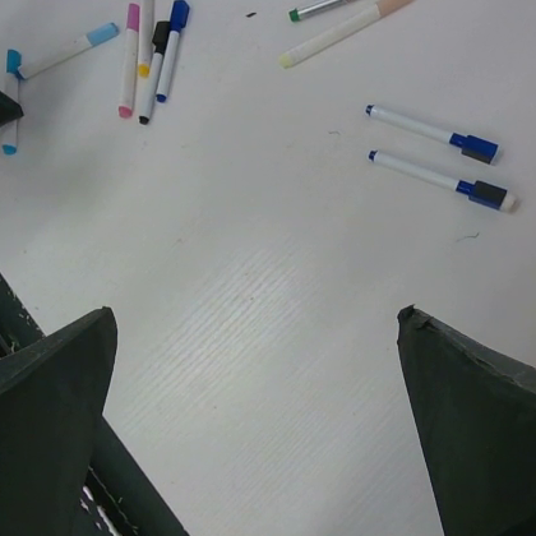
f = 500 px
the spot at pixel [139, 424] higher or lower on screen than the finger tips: lower
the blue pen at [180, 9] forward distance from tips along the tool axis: 40.6 cm
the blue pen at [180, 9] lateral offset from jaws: left 7.4 cm
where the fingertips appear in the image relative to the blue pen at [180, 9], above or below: below
